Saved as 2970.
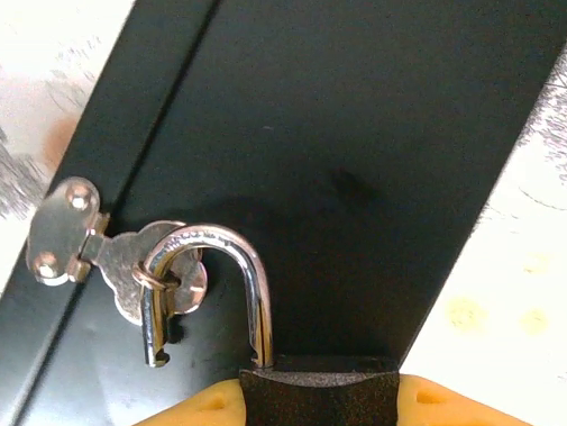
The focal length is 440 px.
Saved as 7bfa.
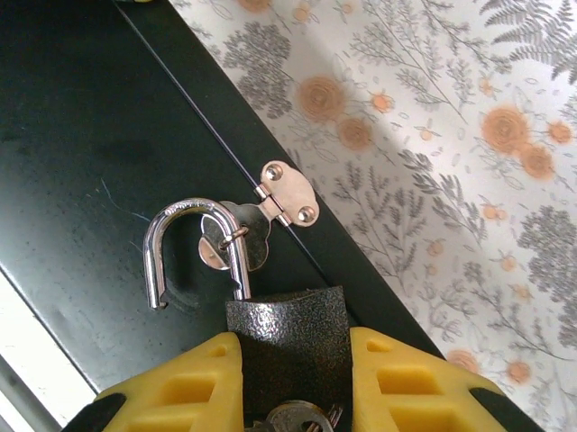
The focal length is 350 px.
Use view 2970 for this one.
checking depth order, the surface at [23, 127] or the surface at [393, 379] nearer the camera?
The surface at [393, 379] is nearer.
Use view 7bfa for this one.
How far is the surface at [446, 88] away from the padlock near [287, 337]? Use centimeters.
It comes to 31 cm.
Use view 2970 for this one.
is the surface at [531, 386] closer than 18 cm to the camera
no
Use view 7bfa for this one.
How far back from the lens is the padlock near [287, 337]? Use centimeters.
It's roughly 8 cm from the lens.
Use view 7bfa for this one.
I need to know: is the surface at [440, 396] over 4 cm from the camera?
yes
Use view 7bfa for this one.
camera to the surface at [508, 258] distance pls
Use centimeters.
It's roughly 31 cm from the lens.
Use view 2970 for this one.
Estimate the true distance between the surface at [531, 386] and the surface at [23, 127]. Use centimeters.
Somewhere around 36 cm.
